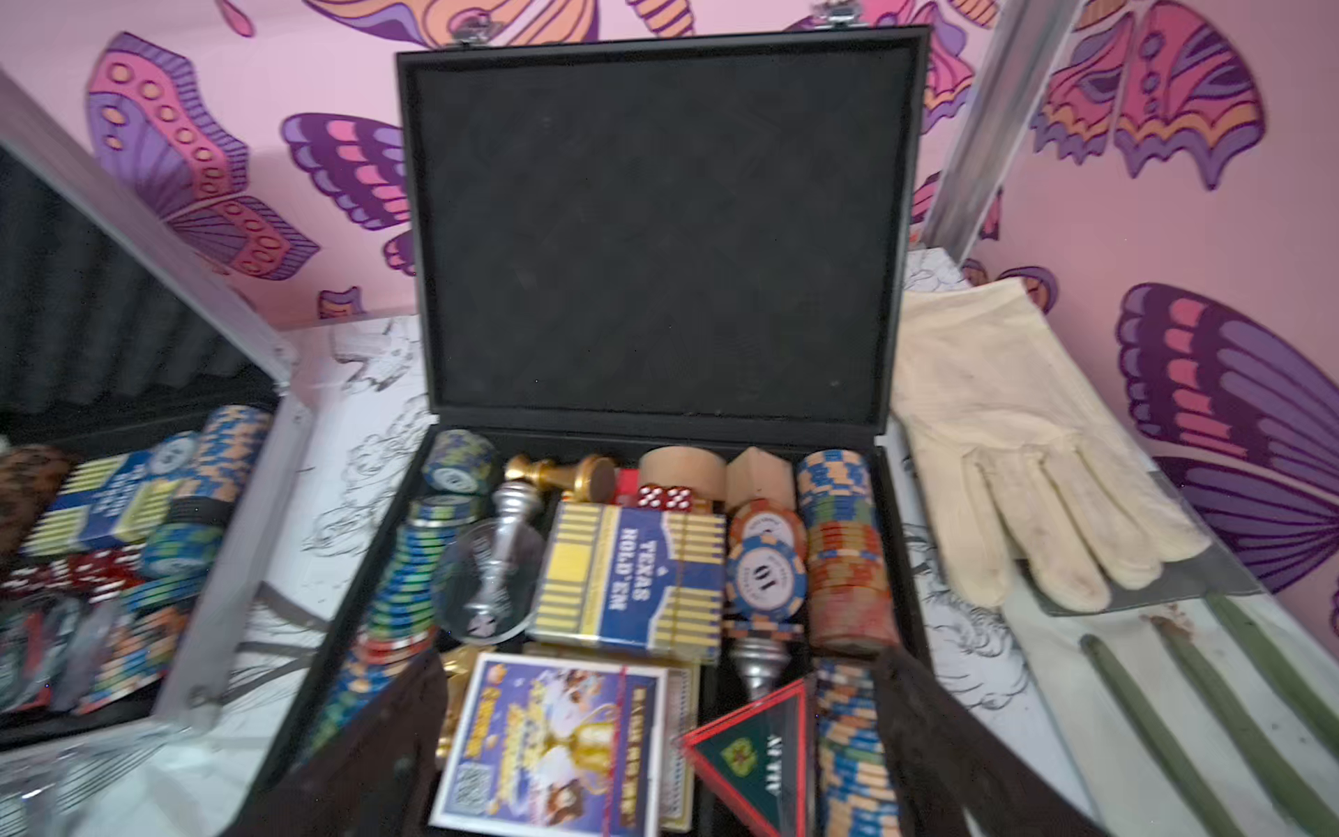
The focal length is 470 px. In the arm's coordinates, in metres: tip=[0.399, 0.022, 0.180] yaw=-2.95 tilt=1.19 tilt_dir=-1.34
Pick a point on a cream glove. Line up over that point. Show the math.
Cream glove: pixel (1013, 450)
Spot straight below the gripper: (691, 769)
Gap right in the image ≈ 0.201 m
Gap up in the image ≈ 0.148 m
Image right, in the arm's axes = (cos(yaw), sin(yaw)) = (cos(-2.95), sin(-2.95)) = (-0.982, -0.190)
Image up, in the arm's axes = (-sin(yaw), cos(yaw)) = (0.190, -0.982)
Move = gap right * image right + gap up * image up = 0.201 * (-0.982, -0.190) + 0.148 * (0.190, -0.982) = (-0.169, -0.184) m
Target = tip + move = (0.399, 0.022) + (-0.169, -0.184) = (0.230, -0.162) m
Length of the move = sqrt((-0.169)^2 + (-0.184)^2) = 0.250 m
Lined up before moving (within 0.02 m)? 0.250 >= 0.02, so no
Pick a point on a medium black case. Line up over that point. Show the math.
Medium black case: pixel (651, 240)
Spot straight below the gripper: (691, 769)
Gap right in the image ≈ -0.011 m
Gap up in the image ≈ 0.233 m
Image right, in the arm's axes = (cos(yaw), sin(yaw)) = (cos(-2.95), sin(-2.95)) = (-0.982, -0.190)
Image up, in the arm's axes = (-sin(yaw), cos(yaw)) = (0.190, -0.982)
Move = gap right * image right + gap up * image up = -0.011 * (-0.982, -0.190) + 0.233 * (0.190, -0.982) = (0.055, -0.227) m
Target = tip + move = (0.399, 0.022) + (0.055, -0.227) = (0.454, -0.205) m
Length of the move = sqrt(0.055^2 + (-0.227)^2) = 0.234 m
Lined up before moving (within 0.02 m)? 0.234 >= 0.02, so no
